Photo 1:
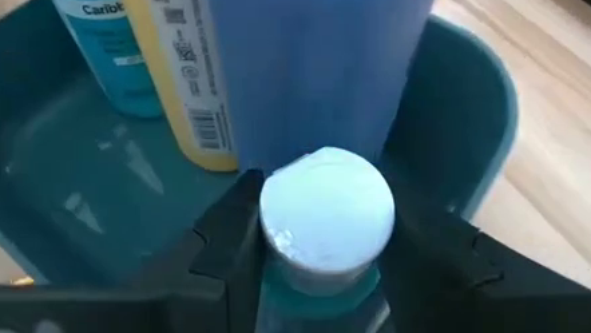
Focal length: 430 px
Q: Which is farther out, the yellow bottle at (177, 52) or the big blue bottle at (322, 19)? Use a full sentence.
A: Of the yellow bottle at (177, 52) and the big blue bottle at (322, 19), the camera is farther from the yellow bottle.
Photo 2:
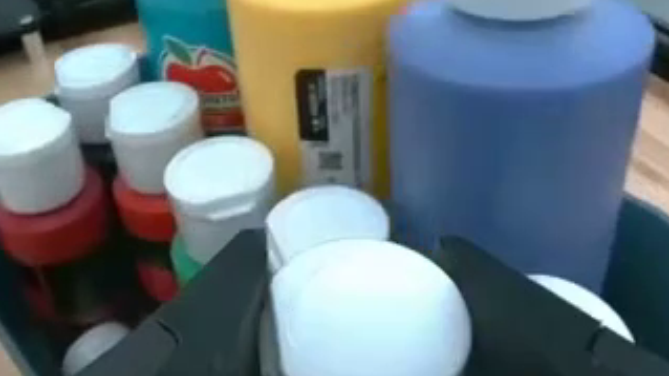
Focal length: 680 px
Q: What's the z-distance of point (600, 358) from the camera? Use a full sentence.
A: Point (600, 358) is at a depth of 6.9 cm.
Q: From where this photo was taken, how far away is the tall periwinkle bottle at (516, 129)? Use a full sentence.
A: From the lens, the tall periwinkle bottle at (516, 129) is about 11.6 cm away.
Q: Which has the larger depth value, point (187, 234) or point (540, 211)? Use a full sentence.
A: Of point (187, 234) and point (540, 211), the one sitting further away is point (187, 234).
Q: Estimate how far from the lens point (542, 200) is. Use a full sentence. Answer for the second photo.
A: The distance between the camera and point (542, 200) comes out to 12.3 cm.
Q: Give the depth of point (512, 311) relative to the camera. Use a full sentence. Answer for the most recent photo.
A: The camera depth at point (512, 311) is 8.0 cm.
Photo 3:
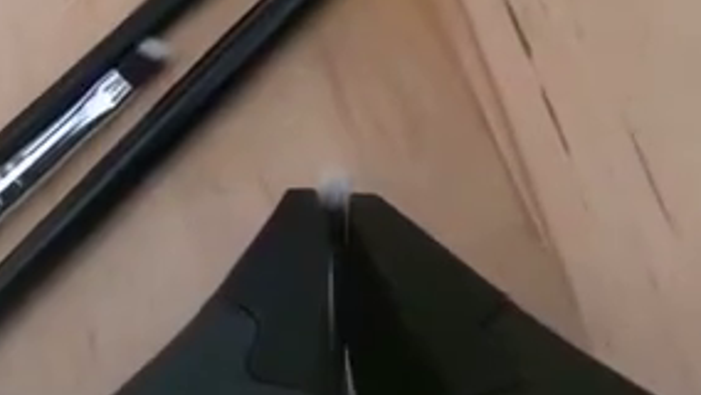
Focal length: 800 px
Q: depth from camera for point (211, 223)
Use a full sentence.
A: The distance from the camera to point (211, 223) is 10.9 cm.
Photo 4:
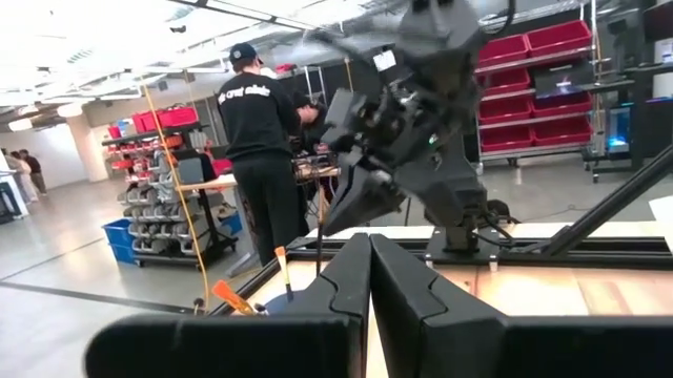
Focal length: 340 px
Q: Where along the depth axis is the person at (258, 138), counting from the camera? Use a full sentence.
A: The person at (258, 138) is at a depth of 184.9 cm.
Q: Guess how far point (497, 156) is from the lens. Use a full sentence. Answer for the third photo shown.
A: As far as I can tell, point (497, 156) is 11.0 cm from the camera.
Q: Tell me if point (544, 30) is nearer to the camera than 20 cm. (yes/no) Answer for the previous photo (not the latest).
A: yes
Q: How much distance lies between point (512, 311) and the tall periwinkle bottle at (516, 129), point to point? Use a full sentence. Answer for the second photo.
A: The segment joining point (512, 311) and the tall periwinkle bottle at (516, 129) has a length of 4.5 cm.
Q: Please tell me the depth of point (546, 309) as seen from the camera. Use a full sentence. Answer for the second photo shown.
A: As far as I can tell, point (546, 309) is 8.0 cm from the camera.
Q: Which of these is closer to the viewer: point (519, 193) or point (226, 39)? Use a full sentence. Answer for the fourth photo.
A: Of point (226, 39) and point (519, 193), the one nearer the lens is point (519, 193).
